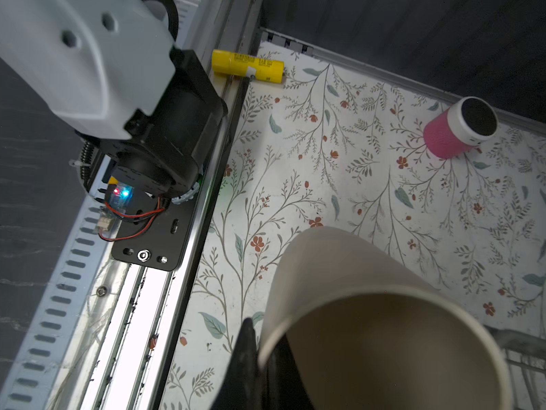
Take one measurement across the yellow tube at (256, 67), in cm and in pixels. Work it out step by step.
True span ≈ 9.8 cm
Edge pixels: (211, 60), (283, 72)
Span in pixels = √((283 − 211)² + (72 − 60)²) = 73 px
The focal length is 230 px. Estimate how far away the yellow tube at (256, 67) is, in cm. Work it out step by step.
Depth = focal length × true span / span in pixels = 230 × 9.8 / 73 = 30.9 cm
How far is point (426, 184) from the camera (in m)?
0.33
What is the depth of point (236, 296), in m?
0.26
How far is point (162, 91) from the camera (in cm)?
13.1
